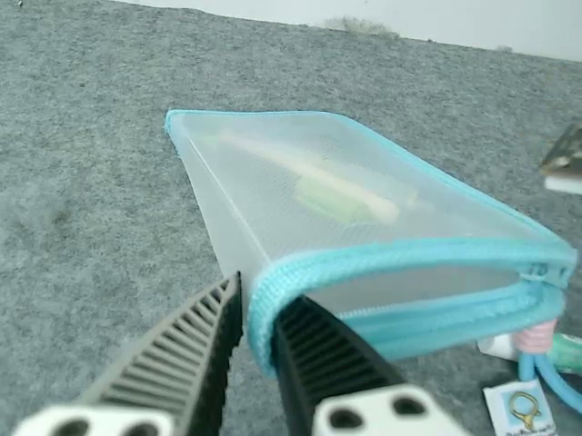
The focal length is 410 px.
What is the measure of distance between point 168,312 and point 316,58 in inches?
10.52

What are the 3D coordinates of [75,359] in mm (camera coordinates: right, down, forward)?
(-101, 65, 194)

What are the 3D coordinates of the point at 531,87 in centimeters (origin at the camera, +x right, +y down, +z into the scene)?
(22.2, -12.2, 37.9)

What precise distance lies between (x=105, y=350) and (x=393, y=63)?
0.332m

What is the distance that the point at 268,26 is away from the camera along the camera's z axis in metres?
0.398

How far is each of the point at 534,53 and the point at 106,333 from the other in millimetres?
474

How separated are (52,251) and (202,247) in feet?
0.264

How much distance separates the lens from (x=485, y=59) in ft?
1.314

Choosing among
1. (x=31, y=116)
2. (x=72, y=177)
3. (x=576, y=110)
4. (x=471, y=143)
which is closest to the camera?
(x=72, y=177)

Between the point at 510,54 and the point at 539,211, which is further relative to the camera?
the point at 510,54

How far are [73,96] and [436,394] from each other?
0.311m

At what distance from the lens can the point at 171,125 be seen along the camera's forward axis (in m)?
0.287

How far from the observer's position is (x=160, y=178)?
0.876ft

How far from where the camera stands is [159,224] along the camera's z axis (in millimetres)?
245

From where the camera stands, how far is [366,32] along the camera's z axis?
41.2 centimetres

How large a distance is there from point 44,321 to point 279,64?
26.9 centimetres

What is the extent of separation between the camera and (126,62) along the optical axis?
339 millimetres

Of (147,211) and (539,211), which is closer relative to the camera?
(147,211)

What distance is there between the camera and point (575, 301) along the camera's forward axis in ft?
0.789

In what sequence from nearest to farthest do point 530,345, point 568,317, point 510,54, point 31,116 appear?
point 530,345
point 568,317
point 31,116
point 510,54

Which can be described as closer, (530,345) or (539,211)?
(530,345)

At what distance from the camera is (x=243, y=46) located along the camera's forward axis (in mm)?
372

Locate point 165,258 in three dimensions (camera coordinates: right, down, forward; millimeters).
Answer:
(-70, 21, 231)
